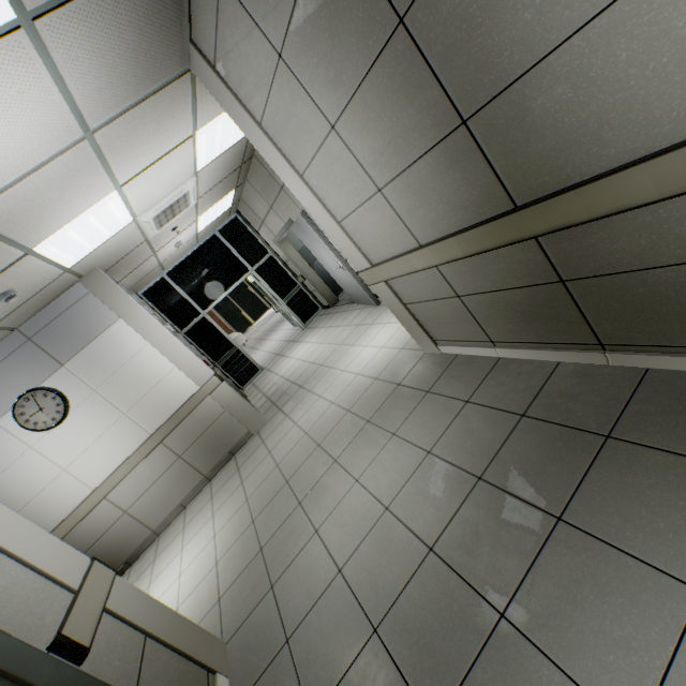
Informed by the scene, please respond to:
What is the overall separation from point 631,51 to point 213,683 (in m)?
3.66

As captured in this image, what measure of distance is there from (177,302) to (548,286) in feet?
26.2

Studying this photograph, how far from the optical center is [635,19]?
1.02 metres

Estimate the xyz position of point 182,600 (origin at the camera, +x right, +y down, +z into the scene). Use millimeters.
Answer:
(-1557, 2504, 3332)

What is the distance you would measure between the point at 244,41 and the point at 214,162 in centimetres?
294

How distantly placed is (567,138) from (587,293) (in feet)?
2.69

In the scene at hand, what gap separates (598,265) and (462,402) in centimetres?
138

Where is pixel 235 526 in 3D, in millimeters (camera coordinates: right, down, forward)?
(-1167, 1992, 3717)

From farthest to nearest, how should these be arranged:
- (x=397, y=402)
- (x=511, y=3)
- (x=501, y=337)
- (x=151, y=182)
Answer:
(x=151, y=182) → (x=397, y=402) → (x=501, y=337) → (x=511, y=3)

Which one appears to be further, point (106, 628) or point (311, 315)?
point (311, 315)

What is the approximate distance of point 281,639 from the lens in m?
2.20

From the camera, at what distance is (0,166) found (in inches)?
85.7

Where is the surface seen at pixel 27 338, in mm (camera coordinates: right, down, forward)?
(-4102, -63, 4457)

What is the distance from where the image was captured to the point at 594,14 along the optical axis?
107cm

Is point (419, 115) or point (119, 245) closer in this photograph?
point (419, 115)

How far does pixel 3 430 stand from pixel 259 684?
4585 millimetres

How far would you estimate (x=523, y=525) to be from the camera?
1.71 meters

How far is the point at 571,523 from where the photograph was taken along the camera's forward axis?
1575 millimetres

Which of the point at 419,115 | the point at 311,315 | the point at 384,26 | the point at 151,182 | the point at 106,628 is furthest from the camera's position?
the point at 311,315

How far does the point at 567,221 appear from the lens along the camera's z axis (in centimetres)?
155

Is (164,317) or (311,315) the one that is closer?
(164,317)

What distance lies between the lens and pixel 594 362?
2.13 m

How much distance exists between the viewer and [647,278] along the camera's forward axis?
1546 millimetres
